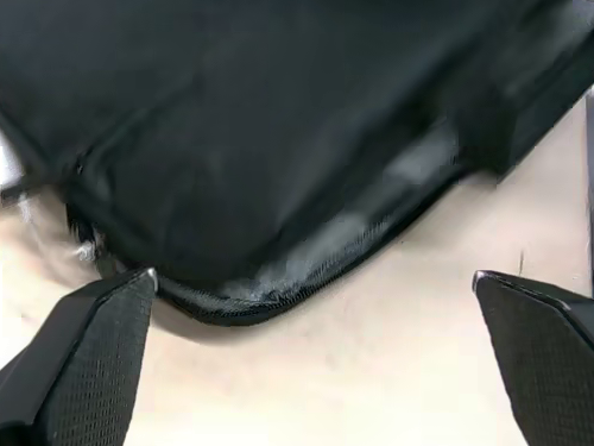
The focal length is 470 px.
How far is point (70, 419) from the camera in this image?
0.060 metres

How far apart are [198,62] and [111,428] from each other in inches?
6.68

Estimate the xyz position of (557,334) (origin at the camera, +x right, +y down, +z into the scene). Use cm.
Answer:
(4.1, 1.8, 7.5)

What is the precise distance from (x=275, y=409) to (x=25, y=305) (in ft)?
0.375

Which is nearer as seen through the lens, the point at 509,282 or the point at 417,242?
the point at 509,282

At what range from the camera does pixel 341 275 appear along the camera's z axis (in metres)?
0.198

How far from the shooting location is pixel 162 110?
192 millimetres

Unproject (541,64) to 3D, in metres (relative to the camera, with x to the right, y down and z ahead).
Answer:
(0.113, -0.073, 0.224)

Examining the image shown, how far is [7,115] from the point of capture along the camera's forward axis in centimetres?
20.5

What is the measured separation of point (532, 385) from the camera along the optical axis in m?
0.081

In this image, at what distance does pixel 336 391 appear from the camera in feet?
0.565

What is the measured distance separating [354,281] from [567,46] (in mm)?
157

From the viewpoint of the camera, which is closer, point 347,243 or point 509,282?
point 509,282

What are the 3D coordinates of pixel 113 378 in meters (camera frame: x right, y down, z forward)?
(-0.030, 0.026, 0.074)

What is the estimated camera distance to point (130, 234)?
17.0 cm

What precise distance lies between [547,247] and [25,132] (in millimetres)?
234

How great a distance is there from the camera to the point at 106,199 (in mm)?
177

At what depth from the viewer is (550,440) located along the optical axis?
0.076m

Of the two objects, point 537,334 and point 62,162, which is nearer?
point 537,334

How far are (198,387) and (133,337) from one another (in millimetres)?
96
